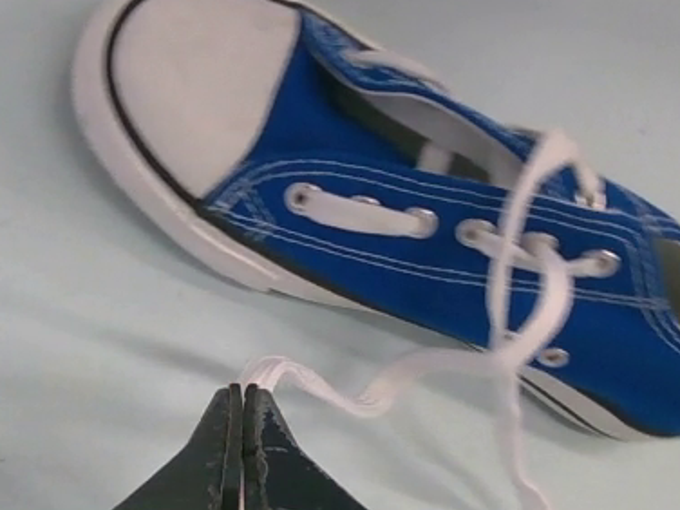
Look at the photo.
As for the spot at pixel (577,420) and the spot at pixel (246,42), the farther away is the spot at pixel (577,420).
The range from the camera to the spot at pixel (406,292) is 0.22 m.
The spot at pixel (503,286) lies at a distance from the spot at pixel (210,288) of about 0.09 m.
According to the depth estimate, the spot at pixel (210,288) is 0.23 m from the camera.
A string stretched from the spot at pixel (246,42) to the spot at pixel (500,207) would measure 0.09 m.
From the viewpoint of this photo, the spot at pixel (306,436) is 0.24 m away.
